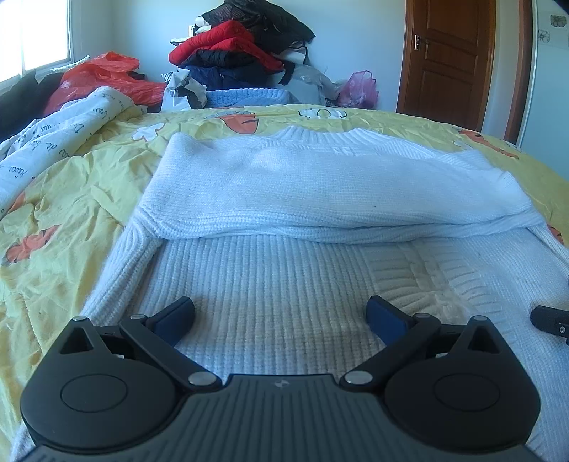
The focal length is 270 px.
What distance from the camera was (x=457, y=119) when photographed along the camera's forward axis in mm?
1808

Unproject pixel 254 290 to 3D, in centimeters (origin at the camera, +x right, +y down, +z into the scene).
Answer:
(-1.5, 3.1, 14.9)

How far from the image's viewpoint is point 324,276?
157 mm

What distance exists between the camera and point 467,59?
1.440 m

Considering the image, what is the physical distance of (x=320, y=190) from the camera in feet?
0.706

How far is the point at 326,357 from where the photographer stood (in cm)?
11.7

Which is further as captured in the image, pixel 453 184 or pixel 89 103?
pixel 89 103

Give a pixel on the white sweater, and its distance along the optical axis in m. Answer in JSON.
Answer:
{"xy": [320, 185], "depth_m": 0.223}

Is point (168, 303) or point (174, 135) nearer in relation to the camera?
point (168, 303)

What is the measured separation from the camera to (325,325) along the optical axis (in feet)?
0.430

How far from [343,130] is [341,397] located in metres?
0.414

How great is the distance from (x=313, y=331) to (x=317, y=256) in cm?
5.6

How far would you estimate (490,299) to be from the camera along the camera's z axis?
0.133 metres

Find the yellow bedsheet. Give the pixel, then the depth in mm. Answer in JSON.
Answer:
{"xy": [53, 231], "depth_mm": 193}

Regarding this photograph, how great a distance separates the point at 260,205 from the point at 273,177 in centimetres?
5.0

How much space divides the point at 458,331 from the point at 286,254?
0.118m

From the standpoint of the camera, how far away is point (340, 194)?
0.696 ft

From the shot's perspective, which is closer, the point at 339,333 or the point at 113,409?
the point at 113,409

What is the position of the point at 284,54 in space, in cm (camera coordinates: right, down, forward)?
(2.4, -116.9, 142.5)
